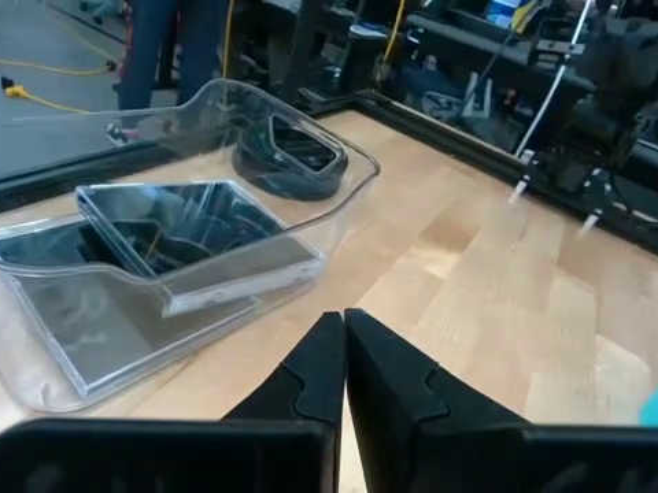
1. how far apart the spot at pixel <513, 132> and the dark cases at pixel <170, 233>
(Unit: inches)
36.9 in.
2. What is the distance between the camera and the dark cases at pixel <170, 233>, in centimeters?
33.1 cm.
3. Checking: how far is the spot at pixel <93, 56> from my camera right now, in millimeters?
3124 mm.
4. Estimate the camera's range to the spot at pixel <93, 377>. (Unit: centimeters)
23.6 cm.
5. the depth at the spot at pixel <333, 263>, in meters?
0.407 m.
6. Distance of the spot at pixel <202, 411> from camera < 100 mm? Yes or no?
No.
